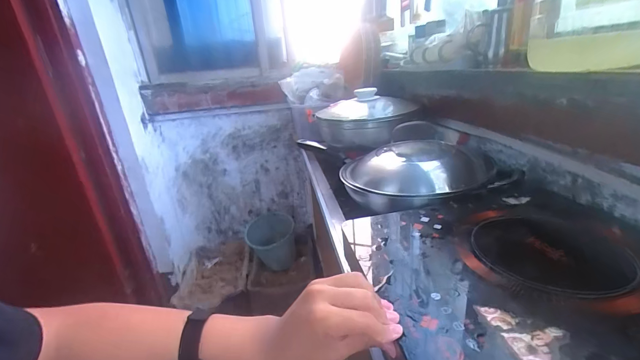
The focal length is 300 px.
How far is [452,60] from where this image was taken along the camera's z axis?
0.712 meters

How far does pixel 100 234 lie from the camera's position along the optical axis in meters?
1.361

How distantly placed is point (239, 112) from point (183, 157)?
0.427 metres

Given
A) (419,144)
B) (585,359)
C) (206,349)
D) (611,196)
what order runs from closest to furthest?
(585,359) < (206,349) < (611,196) < (419,144)

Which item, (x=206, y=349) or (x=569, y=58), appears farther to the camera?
(x=569, y=58)

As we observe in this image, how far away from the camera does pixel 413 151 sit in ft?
2.241

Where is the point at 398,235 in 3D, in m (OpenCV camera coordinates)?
(0.120, 0.084, 0.465)

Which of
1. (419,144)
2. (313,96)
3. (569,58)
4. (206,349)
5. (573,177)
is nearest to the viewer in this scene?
(206,349)

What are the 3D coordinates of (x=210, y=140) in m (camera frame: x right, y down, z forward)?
(-0.576, -0.207, 1.599)

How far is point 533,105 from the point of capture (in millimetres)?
554

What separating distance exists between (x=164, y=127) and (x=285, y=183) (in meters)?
0.693

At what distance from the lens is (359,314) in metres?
0.283

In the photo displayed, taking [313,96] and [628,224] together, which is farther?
[313,96]

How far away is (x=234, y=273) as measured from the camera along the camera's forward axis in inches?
62.76

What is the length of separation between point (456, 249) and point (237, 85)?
129.4cm

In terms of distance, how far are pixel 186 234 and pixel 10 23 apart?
113.9 cm

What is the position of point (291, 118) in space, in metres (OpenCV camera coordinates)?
(-0.154, -0.326, 1.616)

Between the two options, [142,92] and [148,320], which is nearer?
[148,320]

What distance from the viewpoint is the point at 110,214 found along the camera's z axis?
1.353 m

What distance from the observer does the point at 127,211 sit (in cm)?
136.8

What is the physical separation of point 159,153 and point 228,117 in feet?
1.225

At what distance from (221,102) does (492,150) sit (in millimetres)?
1241

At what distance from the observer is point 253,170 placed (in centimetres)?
169.8
